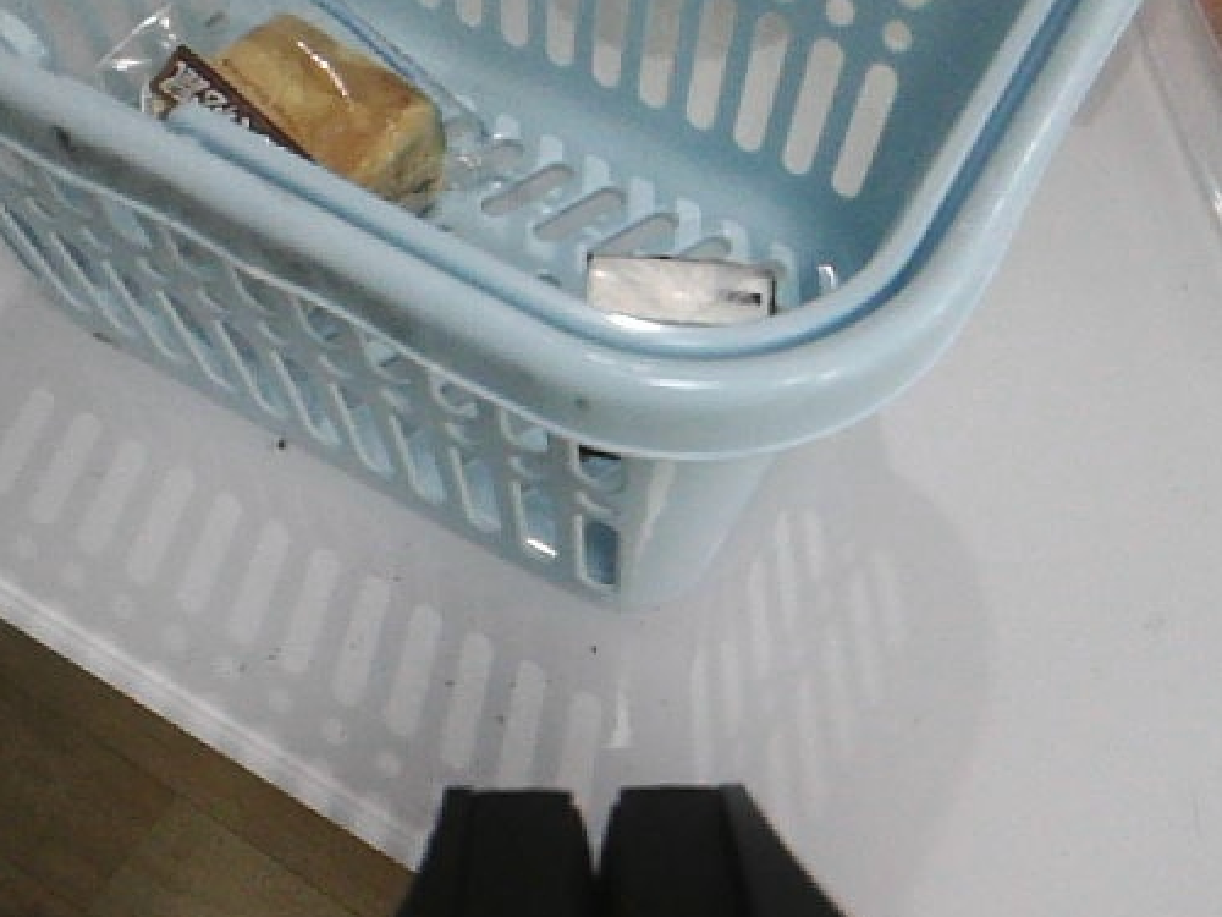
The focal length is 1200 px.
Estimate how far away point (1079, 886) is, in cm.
34.8
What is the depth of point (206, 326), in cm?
33.8
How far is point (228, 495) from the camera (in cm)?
39.5
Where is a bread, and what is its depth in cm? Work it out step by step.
Location: (340, 103)
Endpoints: (234, 44), (442, 168)
Size in the image = √((442 - 234)² + (168 - 44)²) = 242 px
Physical size ≈ 7.9 cm
Depth = focal length × physical size / size in the image = 1200 × 7.9 / 242 = 39.2 cm
